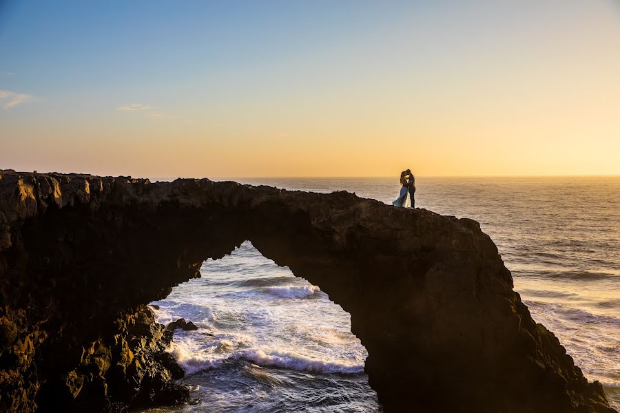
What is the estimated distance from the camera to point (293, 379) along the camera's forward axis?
2117 centimetres

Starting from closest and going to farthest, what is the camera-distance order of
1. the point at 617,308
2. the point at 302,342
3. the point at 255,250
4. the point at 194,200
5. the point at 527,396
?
the point at 527,396 < the point at 194,200 < the point at 302,342 < the point at 617,308 < the point at 255,250

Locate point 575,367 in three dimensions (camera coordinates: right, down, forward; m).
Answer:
(8.69, 5.27, 16.17)

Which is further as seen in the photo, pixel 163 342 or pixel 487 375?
pixel 163 342

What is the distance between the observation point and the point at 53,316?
15969 millimetres

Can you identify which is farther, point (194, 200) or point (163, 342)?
point (163, 342)

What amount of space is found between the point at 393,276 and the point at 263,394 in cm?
785

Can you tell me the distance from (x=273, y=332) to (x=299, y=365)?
510cm

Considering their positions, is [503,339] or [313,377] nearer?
[503,339]

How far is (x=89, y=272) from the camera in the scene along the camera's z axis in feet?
55.3

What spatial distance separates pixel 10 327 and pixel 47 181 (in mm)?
4508

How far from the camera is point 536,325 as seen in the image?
16.4 m

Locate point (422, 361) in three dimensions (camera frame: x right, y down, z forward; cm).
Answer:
(350, 483, 1535)

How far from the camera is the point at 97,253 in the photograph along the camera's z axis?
55.5ft

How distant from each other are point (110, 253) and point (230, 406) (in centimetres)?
716

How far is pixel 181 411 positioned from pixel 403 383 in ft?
26.9

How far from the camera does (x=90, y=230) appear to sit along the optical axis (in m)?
16.7

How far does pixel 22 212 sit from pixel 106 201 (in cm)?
277

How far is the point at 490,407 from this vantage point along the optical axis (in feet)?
47.8

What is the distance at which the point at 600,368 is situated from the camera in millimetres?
22078

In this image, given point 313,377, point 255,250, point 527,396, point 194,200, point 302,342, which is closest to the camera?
point 527,396

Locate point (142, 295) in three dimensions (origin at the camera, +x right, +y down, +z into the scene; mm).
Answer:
(-6135, 3276, 18141)

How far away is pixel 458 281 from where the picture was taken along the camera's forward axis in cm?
1491
